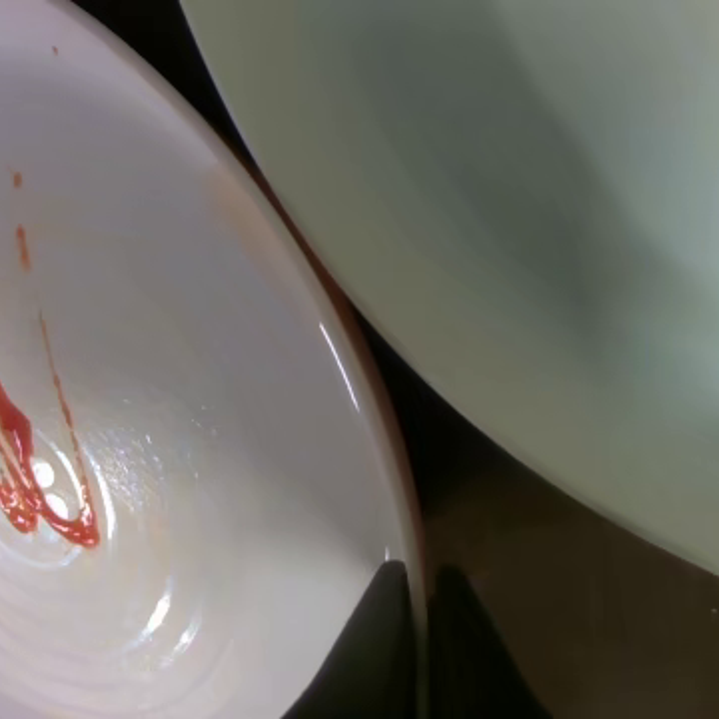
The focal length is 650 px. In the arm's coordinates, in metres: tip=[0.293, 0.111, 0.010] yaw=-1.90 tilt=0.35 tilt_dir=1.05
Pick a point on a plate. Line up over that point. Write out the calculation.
Plate: pixel (98, 506)
Where the gripper would land: (452, 530)
Gap right in the picture ~ -0.068 m
Gap up in the picture ~ -0.005 m (as if seen from straight overhead; perspective puts the point's pixel above the landing spot)
Picture right, in the arm's axes = (cos(yaw), sin(yaw)) = (cos(-1.90), sin(-1.90)) = (-0.323, -0.946)
Picture up, in the arm's axes = (-sin(yaw), cos(yaw)) = (0.946, -0.323)
Move = gap right * picture right + gap up * picture up = -0.068 * (-0.323, -0.946) + (-0.005) * (0.946, -0.323) = (0.017, 0.066) m
Goal = tip + move = (0.293, 0.111) + (0.017, 0.066) = (0.310, 0.177) m
Length of the move = sqrt(0.017**2 + 0.066**2) = 0.068 m
Lined up to begin with (within 0.02 m)? 0.068 >= 0.02, so no
